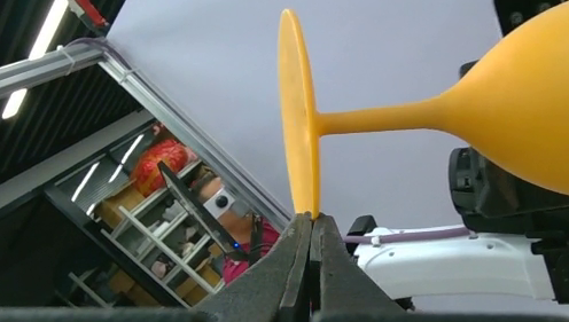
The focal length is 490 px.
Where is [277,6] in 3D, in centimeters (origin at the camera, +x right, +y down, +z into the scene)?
(-0.9, -23.7, 76.0)

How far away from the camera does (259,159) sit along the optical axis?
2.960 ft

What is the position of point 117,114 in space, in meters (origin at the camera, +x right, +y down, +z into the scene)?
(-1.647, -0.471, 5.119)

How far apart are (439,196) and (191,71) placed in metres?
0.475

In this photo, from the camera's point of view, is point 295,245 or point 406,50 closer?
point 295,245

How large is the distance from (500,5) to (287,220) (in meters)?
0.656

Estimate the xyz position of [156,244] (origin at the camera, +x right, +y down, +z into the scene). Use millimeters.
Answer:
(-1131, 753, 4573)

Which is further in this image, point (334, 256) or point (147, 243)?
point (147, 243)

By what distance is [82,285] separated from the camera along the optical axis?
4531 millimetres

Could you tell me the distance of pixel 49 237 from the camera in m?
4.544

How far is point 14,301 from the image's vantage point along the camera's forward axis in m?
4.270

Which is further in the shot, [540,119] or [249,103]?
[249,103]

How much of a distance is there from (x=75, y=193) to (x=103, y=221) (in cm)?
35.9

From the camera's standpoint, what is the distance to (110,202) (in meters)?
4.599

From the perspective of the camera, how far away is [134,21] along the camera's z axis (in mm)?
877

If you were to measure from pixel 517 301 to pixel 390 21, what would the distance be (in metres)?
0.528

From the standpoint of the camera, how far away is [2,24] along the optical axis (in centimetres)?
274.7

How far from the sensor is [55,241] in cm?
455.1

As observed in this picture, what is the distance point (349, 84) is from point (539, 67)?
64.0cm

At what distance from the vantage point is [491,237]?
0.399 metres

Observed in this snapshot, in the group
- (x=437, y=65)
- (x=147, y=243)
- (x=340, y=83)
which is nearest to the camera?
(x=437, y=65)

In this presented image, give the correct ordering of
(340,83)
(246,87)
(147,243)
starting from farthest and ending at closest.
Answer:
(147,243) → (246,87) → (340,83)

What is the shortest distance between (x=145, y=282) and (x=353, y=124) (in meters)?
4.783
